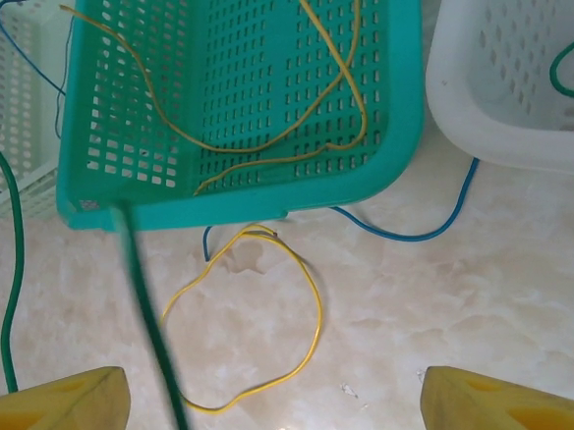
1. How much more forward travel do the fingers need to be level with the teal basket near (237, 68)? Answer in metres. Number only.
0.311
2. on the wrist cam picture how far up or down is the teal basket near (237, 68) from where the fingers aim
Answer in metres. Number only. Positive means up.
+0.061
3. Q: fingertip offset to the white basket near (494, 102) in gripper frame? Answer in metres. Number only. Use signs: + is right and up and forward.
[+0.093, +0.054, +0.101]
4. What's the left-right separation from the fingertips to the teal basket near (237, 68)? Answer in metres. Number only. Count right as positive.
-0.032
